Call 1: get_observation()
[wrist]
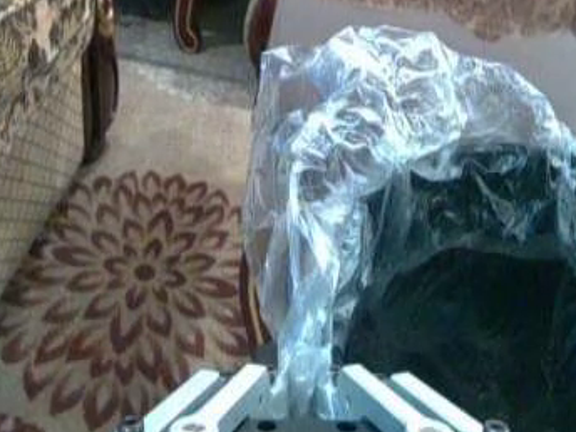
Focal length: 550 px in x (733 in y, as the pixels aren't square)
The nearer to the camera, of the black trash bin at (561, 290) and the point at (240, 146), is the black trash bin at (561, 290).
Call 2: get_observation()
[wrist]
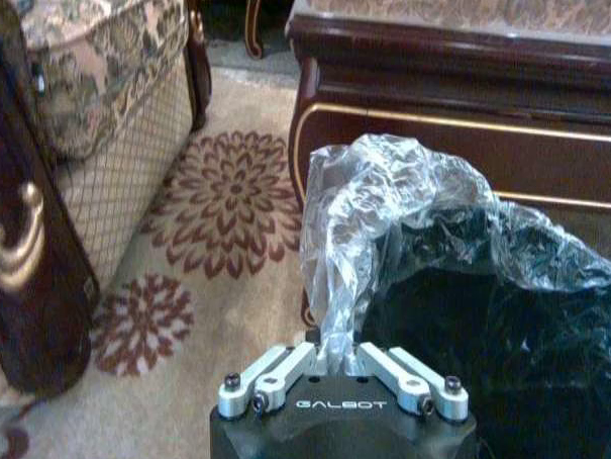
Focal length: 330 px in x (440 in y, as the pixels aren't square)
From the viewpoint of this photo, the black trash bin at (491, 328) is 9.6 inches away.
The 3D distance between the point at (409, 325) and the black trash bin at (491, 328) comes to 2.5 inches.
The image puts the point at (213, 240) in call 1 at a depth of 46.7 inches.
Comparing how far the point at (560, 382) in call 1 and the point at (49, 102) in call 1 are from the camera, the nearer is the point at (560, 382) in call 1.
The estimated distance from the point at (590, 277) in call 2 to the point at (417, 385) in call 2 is 7.2 inches.
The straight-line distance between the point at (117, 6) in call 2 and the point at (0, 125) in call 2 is 11.3 inches.
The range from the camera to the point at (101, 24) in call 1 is 44.6 inches.
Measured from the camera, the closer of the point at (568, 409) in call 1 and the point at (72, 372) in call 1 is the point at (568, 409) in call 1.
